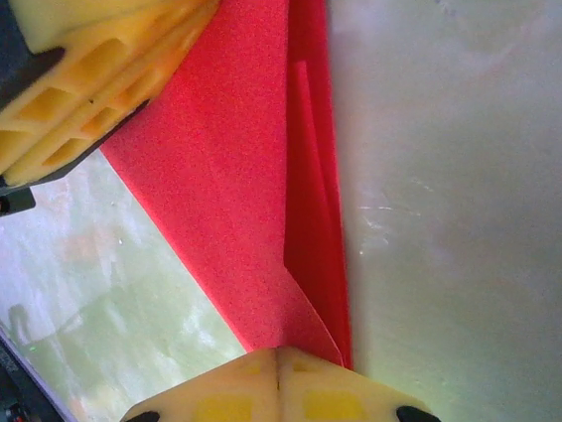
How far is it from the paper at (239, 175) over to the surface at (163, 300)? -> 6.3 cm
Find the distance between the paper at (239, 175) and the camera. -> 8.7 cm
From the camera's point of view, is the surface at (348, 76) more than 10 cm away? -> no
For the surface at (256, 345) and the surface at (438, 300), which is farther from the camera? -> the surface at (256, 345)
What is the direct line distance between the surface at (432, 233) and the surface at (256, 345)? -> 5.5 cm
